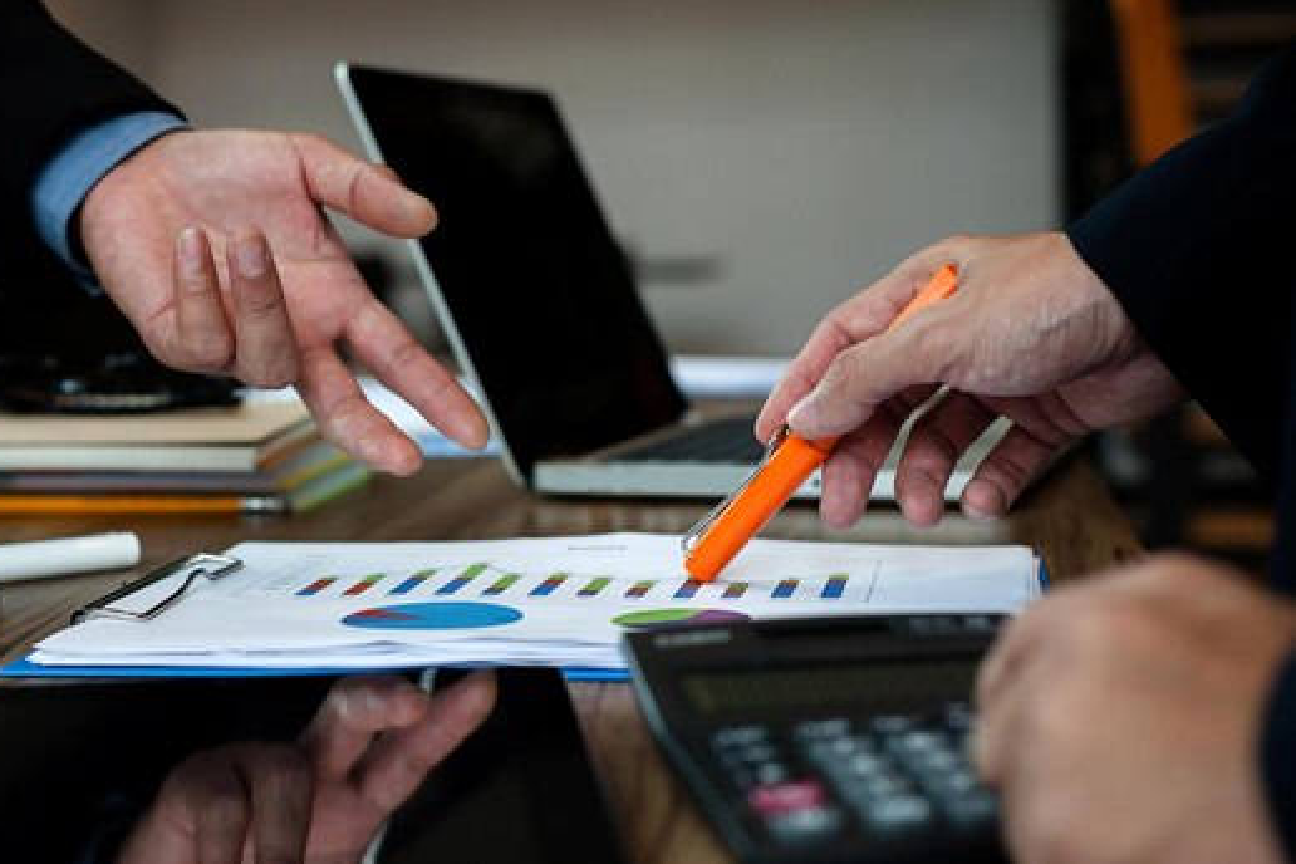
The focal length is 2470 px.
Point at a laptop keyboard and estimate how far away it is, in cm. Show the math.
Pixel: (707, 443)
Opposite edges: (624, 453), (754, 438)
Span in pixels = sqrt((754 - 624)^2 + (453 - 438)^2) = 131 px
Physical span: about 5.5 cm
Distance = focal length * physical span / span in pixels = 2470 * 5.5 / 131 = 103.7 cm
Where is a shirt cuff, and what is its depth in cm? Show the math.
Pixel: (84, 177)
Opposite edges: (46, 242), (136, 111)
Span in pixels = sqrt((136 - 46)^2 + (242 - 111)^2) = 159 px
Physical span: about 5.9 cm
Distance = focal length * physical span / span in pixels = 2470 * 5.9 / 159 = 91.7 cm
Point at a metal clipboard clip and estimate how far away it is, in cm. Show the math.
Pixel: (154, 578)
Opposite edges: (69, 621), (239, 558)
Span in pixels = sqrt((239 - 69)^2 + (621 - 558)^2) = 181 px
Physical span: about 5.8 cm
Distance = focal length * physical span / span in pixels = 2470 * 5.8 / 181 = 79.1 cm
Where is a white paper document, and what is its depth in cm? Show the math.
Pixel: (518, 601)
Opposite edges: (28, 661), (1038, 571)
Span in pixels = sqrt((1038 - 28)^2 + (661 - 571)^2) = 1014 px
Physical span: about 30.6 cm
Distance = focal length * physical span / span in pixels = 2470 * 30.6 / 1014 = 74.5 cm
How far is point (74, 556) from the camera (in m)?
0.817
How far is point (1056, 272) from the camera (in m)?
0.779
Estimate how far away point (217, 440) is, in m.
0.937
